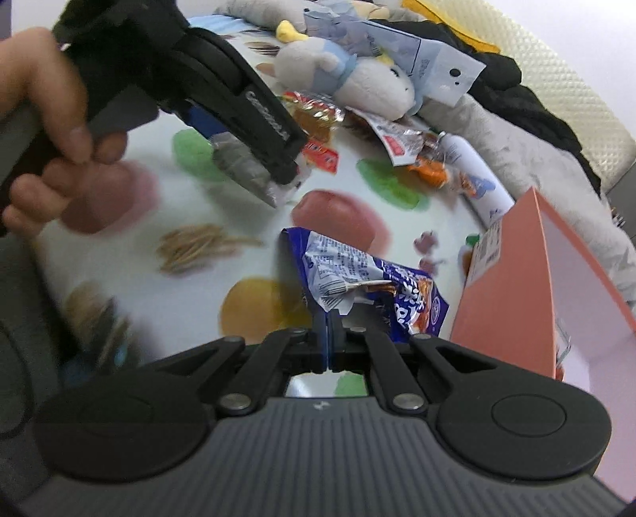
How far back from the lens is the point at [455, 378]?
6.2 cm

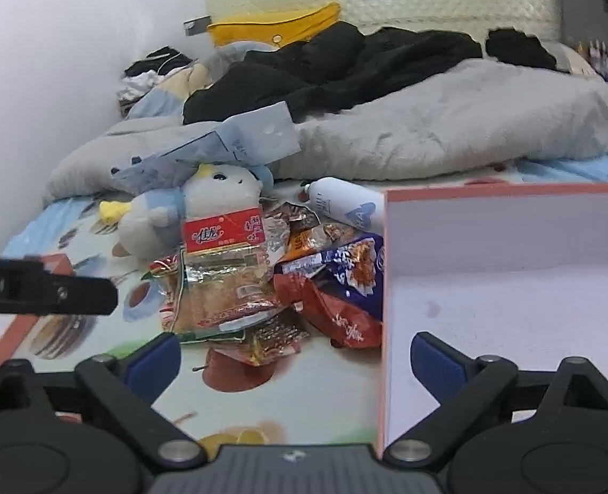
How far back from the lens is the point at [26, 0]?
105.6 cm

